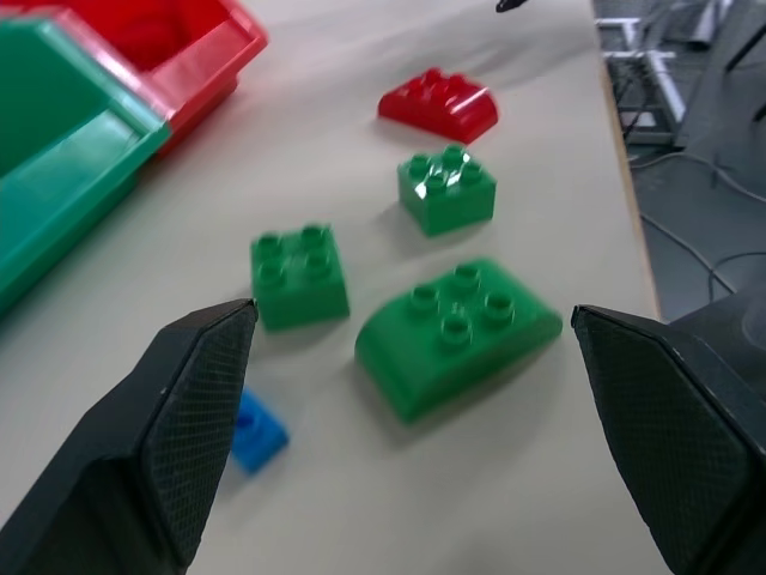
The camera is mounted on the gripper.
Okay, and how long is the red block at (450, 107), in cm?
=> Roughly 5.9 cm at its longest.
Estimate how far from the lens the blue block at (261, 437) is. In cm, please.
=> Roughly 13.1 cm.
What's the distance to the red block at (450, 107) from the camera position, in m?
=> 0.239 m or so.
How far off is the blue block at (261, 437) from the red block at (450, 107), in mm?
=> roughly 185 mm
